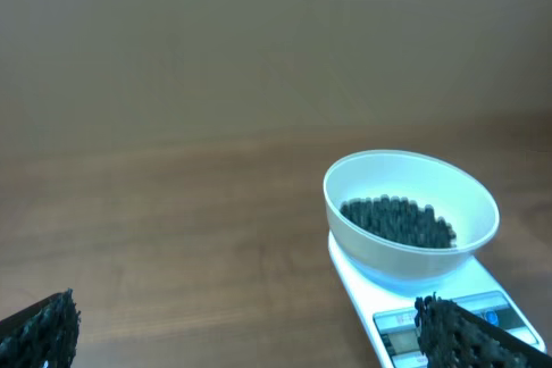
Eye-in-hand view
The bowl and the scale differ in depth, and the closer of them is the scale.
Side to side, the width of the bowl is about 16 cm.
